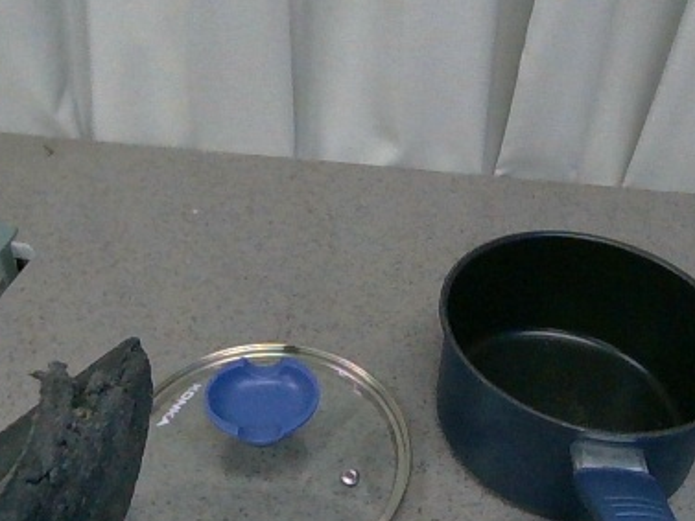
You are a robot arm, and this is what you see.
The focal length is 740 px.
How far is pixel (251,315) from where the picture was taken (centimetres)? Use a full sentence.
Measured from the camera, pixel (251,315) is 53.6 cm away.
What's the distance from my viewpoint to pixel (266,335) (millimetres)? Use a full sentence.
Pixel (266,335) has a depth from the camera of 520 mm.
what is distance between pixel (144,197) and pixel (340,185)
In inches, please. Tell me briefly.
Straight-line distance, pixel (144,197) to pixel (340,185): 7.0 in.
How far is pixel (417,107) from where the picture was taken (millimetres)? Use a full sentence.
Pixel (417,107) appears at a camera distance of 680 mm.
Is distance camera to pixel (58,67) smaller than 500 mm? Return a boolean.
false
